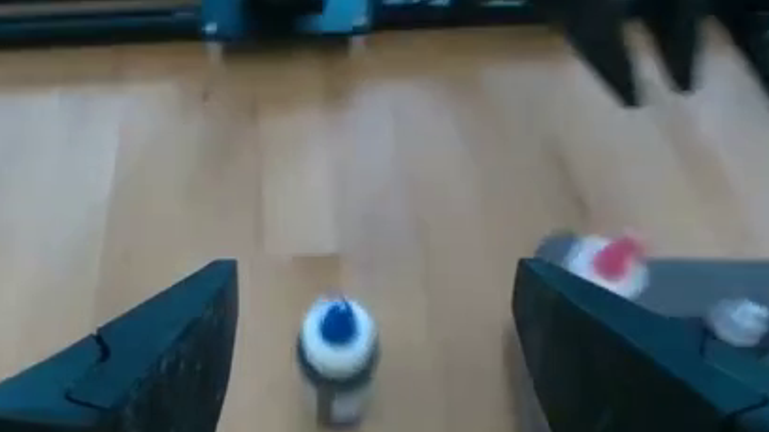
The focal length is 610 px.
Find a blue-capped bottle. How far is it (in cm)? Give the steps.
Position in the image: (336, 340)
Edges: (300, 362), (376, 362)
Size in the image = 376 - 300 = 76 px
True size: about 3.1 cm
Depth = focal length * true size / size in the image = 610 * 3.1 / 76 = 24.9 cm
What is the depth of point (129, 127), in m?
0.41
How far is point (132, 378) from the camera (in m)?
0.07
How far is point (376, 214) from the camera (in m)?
0.38
